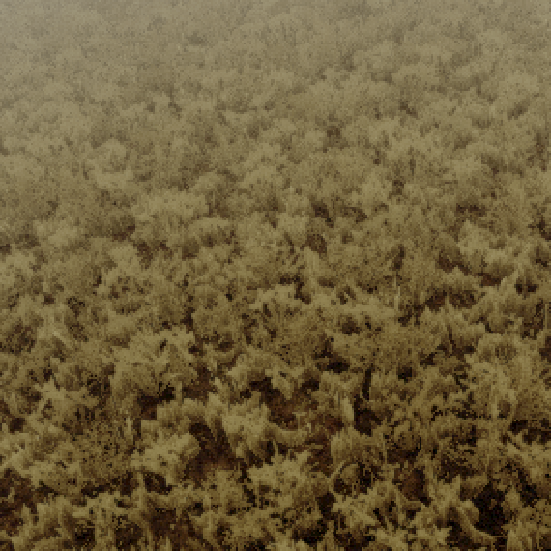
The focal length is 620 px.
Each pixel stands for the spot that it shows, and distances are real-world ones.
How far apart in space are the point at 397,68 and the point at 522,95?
217cm

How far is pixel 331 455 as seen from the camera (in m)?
5.29

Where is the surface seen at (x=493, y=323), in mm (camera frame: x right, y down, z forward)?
(2055, 400, 5995)

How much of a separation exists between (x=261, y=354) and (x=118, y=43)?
9.53m

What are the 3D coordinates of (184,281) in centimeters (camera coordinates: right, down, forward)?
(-107, 1, 741)

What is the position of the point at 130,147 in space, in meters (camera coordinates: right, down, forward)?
(-2.37, -2.14, 9.89)

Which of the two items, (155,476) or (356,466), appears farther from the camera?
(155,476)

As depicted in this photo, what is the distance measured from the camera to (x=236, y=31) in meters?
12.0

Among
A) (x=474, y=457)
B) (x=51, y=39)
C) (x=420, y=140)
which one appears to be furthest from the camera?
(x=51, y=39)

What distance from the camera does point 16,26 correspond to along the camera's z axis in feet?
48.7

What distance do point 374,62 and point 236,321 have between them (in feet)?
18.1

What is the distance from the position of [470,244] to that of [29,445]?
15.2ft

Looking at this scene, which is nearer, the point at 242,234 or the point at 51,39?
the point at 242,234

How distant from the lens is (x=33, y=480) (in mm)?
5294

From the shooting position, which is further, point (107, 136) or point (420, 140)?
point (107, 136)

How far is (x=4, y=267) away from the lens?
7287 mm

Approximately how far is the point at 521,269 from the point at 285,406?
2.67 m

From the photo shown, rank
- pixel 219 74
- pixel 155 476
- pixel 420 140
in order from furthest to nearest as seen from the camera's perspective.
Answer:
pixel 219 74
pixel 420 140
pixel 155 476

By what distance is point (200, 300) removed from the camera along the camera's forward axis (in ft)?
22.5

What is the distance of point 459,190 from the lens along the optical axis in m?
7.60

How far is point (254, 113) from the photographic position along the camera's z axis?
31.2 ft

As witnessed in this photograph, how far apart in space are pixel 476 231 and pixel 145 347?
365 cm

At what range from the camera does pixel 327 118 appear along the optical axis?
9.30 meters
